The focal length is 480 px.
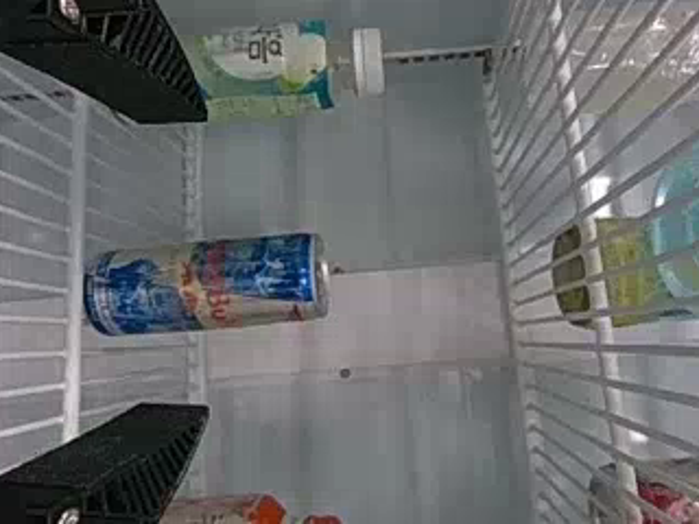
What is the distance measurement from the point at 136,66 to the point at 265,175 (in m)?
0.334

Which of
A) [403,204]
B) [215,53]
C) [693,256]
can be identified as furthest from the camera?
[403,204]

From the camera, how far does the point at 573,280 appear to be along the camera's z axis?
0.261 metres

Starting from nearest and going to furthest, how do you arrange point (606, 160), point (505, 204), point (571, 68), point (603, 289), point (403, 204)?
point (606, 160) < point (603, 289) < point (571, 68) < point (505, 204) < point (403, 204)

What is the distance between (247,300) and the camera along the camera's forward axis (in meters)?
0.263

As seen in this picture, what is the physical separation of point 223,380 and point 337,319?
116 millimetres

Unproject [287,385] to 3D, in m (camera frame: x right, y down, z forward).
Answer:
(-0.055, 0.111, 0.433)

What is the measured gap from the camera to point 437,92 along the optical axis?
1.480 ft

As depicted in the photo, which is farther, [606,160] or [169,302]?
[169,302]

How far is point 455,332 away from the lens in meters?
0.406

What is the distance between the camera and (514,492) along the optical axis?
392 millimetres

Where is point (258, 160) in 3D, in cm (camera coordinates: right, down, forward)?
(-8.7, -9.9, 46.8)

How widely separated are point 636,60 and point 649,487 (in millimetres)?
234

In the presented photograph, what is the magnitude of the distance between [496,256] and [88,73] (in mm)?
353

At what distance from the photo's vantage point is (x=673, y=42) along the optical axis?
0.148 metres

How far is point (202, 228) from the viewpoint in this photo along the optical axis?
45.8cm

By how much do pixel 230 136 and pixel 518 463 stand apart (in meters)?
0.404

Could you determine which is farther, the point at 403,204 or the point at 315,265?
the point at 403,204

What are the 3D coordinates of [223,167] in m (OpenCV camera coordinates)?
(-0.121, -0.092, 0.470)

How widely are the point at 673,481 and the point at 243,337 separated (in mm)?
335

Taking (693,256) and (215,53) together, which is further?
(215,53)

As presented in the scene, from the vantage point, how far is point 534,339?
0.377 m

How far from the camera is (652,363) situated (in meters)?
0.403
